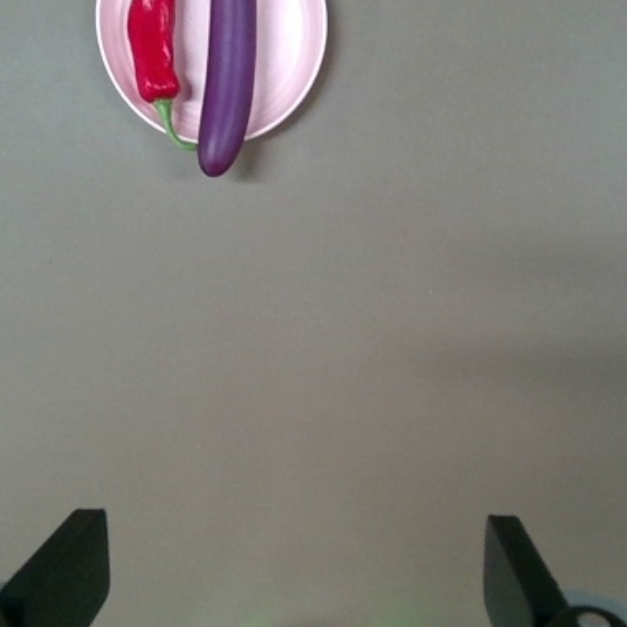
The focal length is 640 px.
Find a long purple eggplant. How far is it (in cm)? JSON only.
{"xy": [230, 30], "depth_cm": 51.1}
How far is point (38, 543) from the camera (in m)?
0.694
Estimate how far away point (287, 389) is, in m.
0.636
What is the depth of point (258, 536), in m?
0.676
